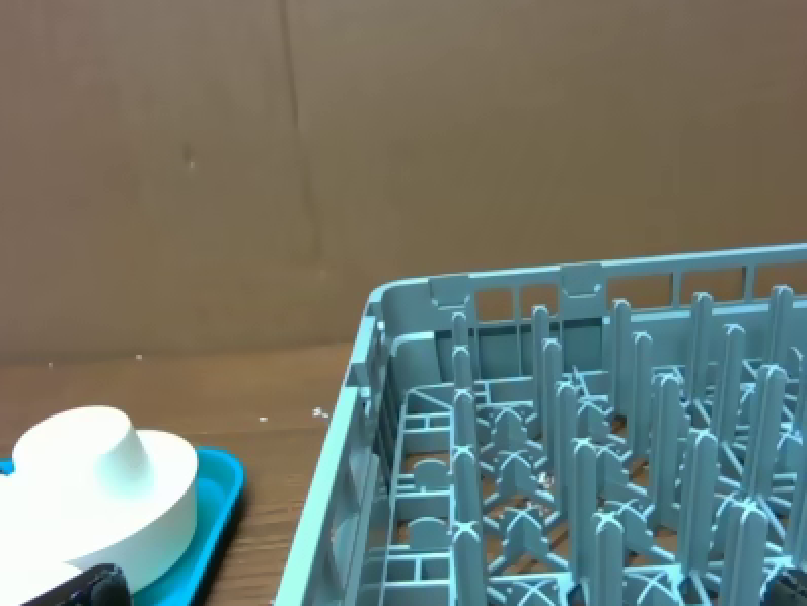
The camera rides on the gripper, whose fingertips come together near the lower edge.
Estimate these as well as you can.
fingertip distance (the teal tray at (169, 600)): 0.304 m
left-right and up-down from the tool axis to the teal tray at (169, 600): left 0.146 m, then down 0.187 m
